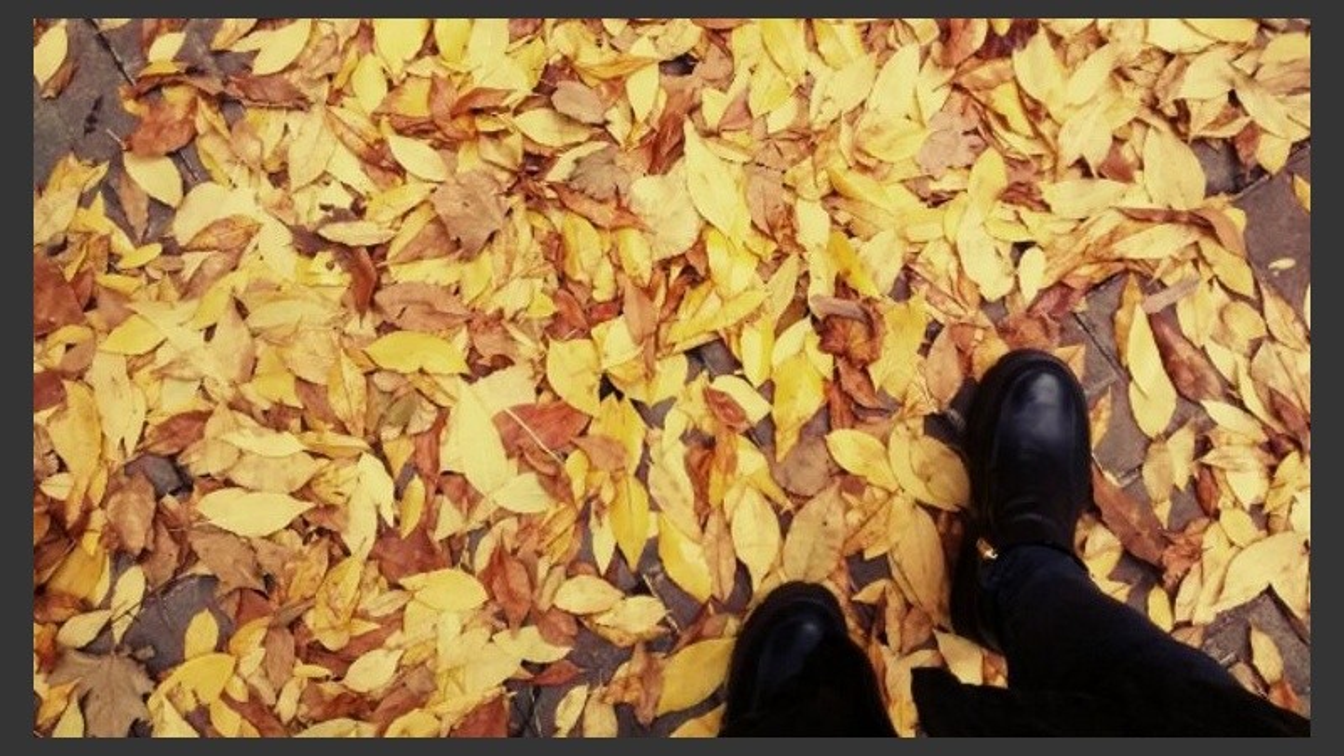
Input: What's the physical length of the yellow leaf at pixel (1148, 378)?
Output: 0.11 m
